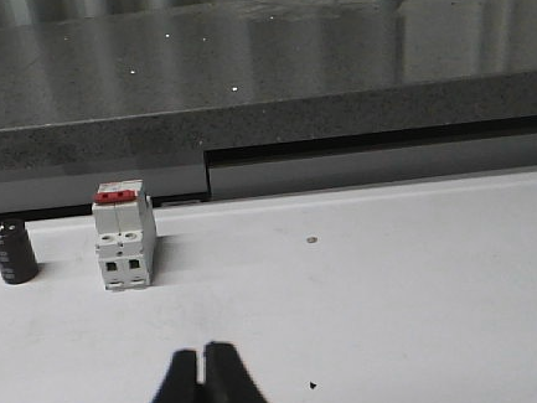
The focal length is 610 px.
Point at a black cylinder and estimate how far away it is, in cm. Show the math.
Pixel: (9, 238)
Endpoints: (3, 221), (23, 281)
Apparent span = sqrt((23 - 3)^2 + (281 - 221)^2) = 63 px
True span ≈ 5.1 cm
Depth = focal length * true span / apparent span = 610 * 5.1 / 63 = 49.4 cm
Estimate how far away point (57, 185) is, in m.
0.58
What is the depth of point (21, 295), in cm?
47.9
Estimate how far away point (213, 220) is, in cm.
54.9
